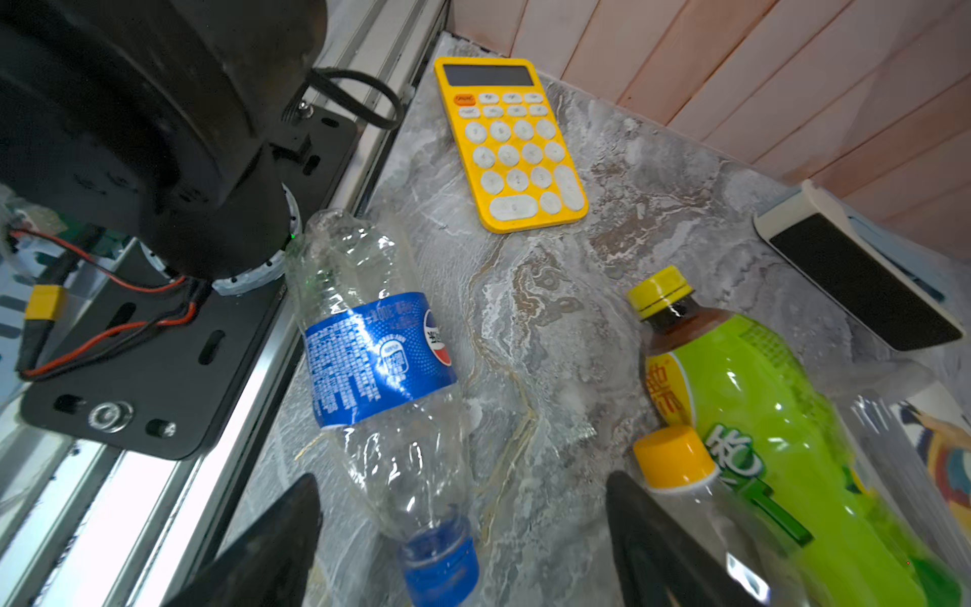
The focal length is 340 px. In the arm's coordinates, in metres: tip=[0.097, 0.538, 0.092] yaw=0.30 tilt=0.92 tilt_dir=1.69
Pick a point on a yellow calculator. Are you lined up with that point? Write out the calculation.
Yellow calculator: pixel (521, 171)
Going straight down, the gripper lands at: (428, 483)
Offset right in the image ≈ 0.062 m
Offset up in the image ≈ 0.182 m
Image right, in the arm's axes = (cos(yaw), sin(yaw)) = (cos(0.30), sin(0.30)) = (0.955, 0.296)
Image up, in the arm's axes = (-sin(yaw), cos(yaw)) = (-0.296, 0.955)
Move = offset right · image right + offset up · image up = 0.062 · (0.955, 0.296) + 0.182 · (-0.296, 0.955) = (0.005, 0.192) m
New position = tip + move = (0.097, 0.538) + (0.005, 0.192) = (0.102, 0.730) m
Distance to move = √(0.005² + 0.192²) = 0.192 m
Lined up (within 0.02 m)? 0.192 ≥ 0.02, so no
